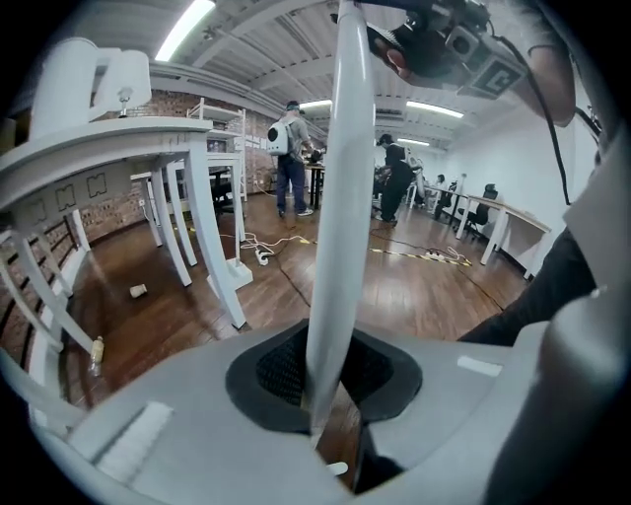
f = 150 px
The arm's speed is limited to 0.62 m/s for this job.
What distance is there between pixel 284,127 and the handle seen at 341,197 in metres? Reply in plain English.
A string stretched from pixel 284,127 to the handle seen at 341,197 would measure 2.18 meters.
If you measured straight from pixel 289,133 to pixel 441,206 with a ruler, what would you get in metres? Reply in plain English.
The straight-line distance between pixel 289,133 and pixel 441,206 is 3.95 meters.
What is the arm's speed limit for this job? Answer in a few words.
0.62 m/s
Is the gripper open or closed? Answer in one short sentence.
The gripper is partly closed, with its dark pads around an object.
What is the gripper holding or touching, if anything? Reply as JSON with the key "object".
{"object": "smooth white pole"}
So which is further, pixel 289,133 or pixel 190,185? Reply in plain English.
Checking pixel 289,133 against pixel 190,185, the farther from the camera turns out to be pixel 289,133.
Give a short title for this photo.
Wide-angle view of a busy workroom
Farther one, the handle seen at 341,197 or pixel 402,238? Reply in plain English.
Of the handle seen at 341,197 and pixel 402,238, the one sitting further away is pixel 402,238.
